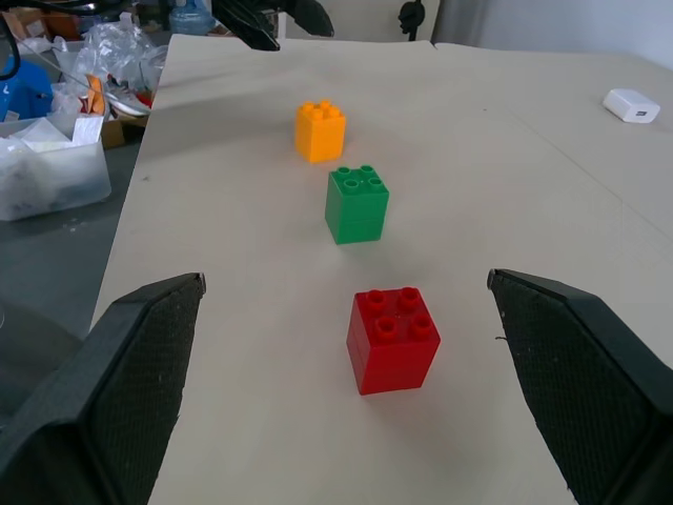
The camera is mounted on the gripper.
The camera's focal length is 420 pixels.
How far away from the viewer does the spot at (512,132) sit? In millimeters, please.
About 439 mm.

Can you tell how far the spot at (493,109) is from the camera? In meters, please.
About 0.482 m.

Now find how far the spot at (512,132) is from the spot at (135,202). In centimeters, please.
About 37.5 cm.

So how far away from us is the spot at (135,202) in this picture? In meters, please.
About 0.293 m.

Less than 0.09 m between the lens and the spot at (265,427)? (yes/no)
No.

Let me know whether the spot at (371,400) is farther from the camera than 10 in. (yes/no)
No.

